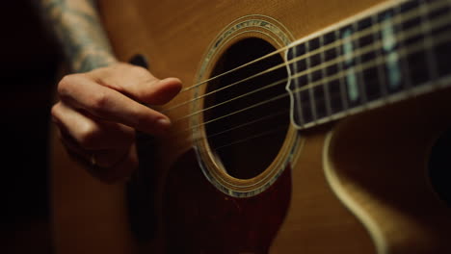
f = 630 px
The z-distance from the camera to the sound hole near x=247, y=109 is 48.7 centimetres.
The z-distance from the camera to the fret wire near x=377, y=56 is 36.8 centimetres.
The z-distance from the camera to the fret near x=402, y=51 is 35.8 centimetres.
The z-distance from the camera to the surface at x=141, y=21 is 59.3 centimetres.
